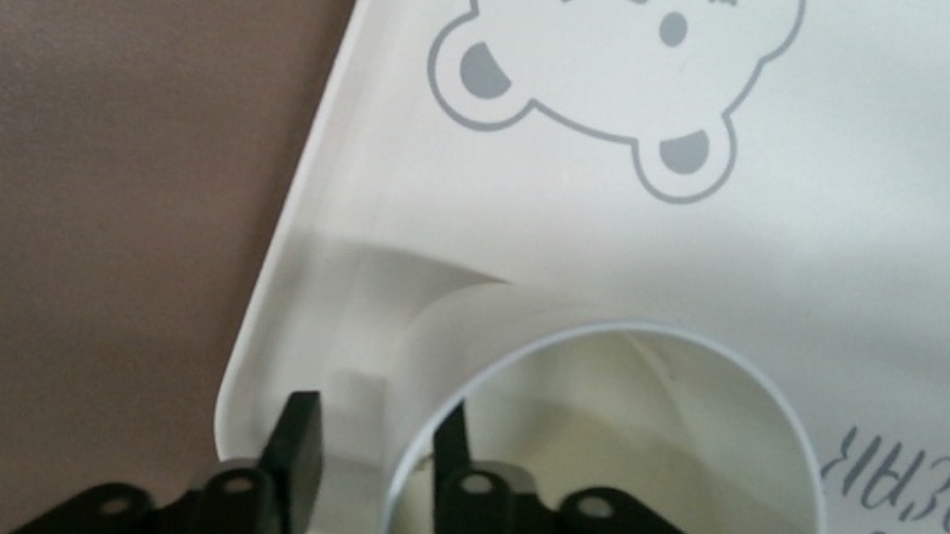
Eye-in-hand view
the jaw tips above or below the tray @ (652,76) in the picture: below
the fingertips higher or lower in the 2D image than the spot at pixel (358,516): higher
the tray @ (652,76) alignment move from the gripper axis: 77 millimeters to the right, then 94 millimeters up
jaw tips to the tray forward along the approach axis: 37 millimeters
